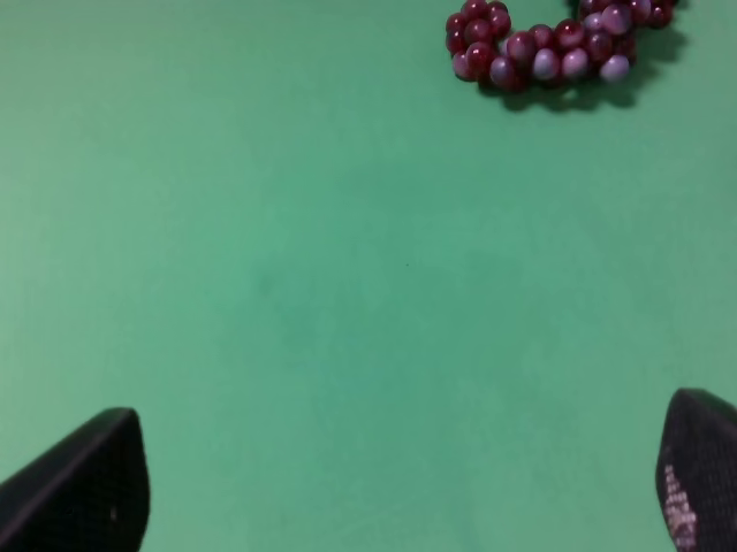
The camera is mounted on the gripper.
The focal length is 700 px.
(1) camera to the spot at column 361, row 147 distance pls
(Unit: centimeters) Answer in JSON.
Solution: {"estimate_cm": 43}
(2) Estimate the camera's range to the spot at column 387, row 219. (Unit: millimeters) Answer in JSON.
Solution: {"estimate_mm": 400}
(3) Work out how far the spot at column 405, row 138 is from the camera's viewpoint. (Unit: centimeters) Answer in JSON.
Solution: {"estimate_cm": 44}
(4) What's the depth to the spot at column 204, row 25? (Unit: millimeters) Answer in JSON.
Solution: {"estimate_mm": 503}
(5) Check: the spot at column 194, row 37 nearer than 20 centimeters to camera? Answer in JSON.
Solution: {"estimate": false}
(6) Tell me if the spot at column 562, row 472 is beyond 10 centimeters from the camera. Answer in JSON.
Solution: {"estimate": true}
